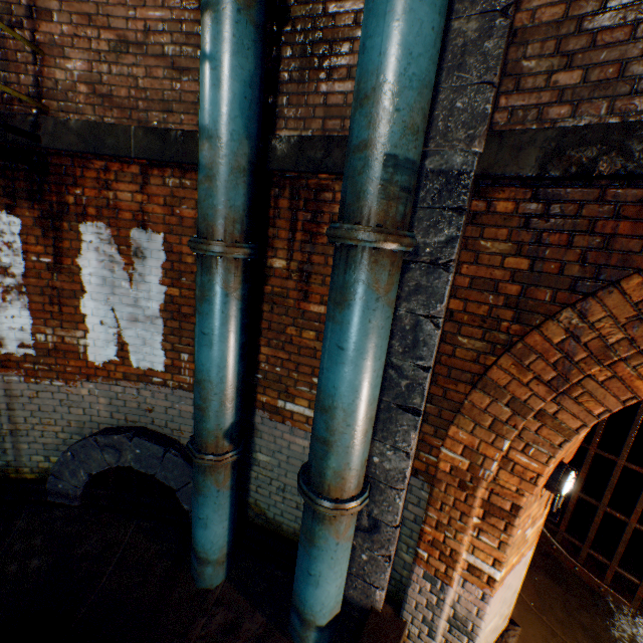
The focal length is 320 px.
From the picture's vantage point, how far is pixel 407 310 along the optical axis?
250 centimetres

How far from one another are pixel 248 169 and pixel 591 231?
2.41 metres

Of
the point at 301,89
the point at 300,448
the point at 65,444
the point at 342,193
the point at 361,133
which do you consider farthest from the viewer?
the point at 65,444

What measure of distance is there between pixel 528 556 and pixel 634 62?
3996 mm

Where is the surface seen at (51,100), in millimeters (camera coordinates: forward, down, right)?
(3113, -2136, -2612)

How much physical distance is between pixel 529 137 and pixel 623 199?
65cm

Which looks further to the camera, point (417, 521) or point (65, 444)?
point (65, 444)

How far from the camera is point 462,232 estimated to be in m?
2.31

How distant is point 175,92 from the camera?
9.86ft

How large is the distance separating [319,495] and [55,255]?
3676mm

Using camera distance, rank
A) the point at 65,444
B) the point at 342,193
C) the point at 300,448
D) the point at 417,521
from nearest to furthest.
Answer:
the point at 342,193, the point at 417,521, the point at 300,448, the point at 65,444

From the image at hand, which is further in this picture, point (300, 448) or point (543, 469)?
point (300, 448)

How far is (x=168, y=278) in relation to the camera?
346 centimetres

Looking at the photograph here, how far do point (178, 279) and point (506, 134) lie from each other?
314cm

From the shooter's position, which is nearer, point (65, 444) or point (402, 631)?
point (402, 631)

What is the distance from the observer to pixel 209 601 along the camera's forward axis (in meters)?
3.46

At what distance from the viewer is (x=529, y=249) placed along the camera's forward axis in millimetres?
2189

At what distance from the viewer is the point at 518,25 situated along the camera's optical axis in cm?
204

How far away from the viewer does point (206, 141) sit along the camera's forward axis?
2451 mm

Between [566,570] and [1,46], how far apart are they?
9028 millimetres

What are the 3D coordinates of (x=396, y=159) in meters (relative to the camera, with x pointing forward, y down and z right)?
(2.00, -1.01, 0.47)

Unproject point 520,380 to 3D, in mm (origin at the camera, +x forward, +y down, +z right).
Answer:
(2203, 403, 1367)

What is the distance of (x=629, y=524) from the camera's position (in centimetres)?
411
